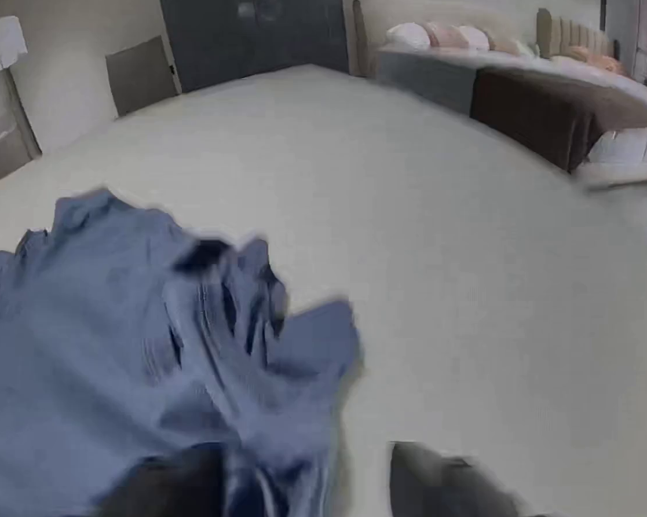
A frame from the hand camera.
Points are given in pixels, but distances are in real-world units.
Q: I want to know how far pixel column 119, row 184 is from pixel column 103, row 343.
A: ~14.3 in
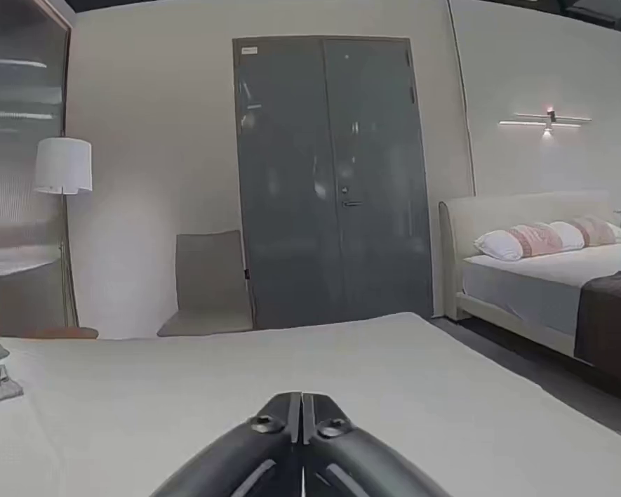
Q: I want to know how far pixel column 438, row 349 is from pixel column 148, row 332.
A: ~94.1 in
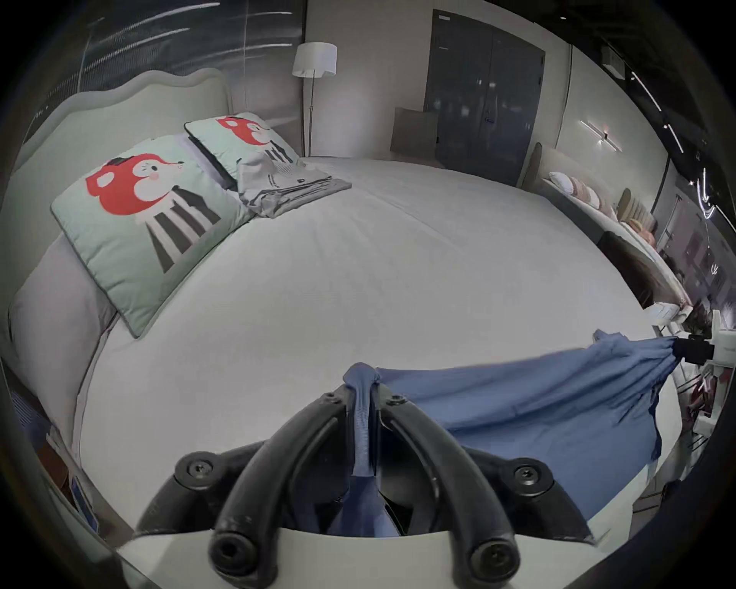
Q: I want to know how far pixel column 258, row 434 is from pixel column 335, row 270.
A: ~10.8 in
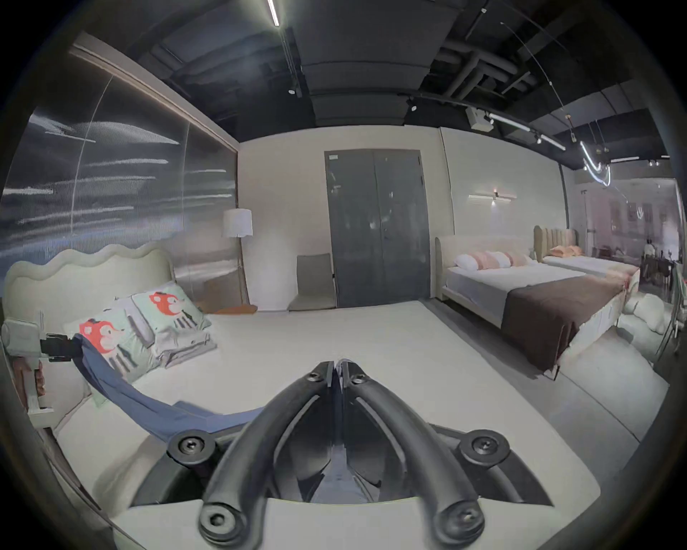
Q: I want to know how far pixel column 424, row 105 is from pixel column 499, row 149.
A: ~61.4 in
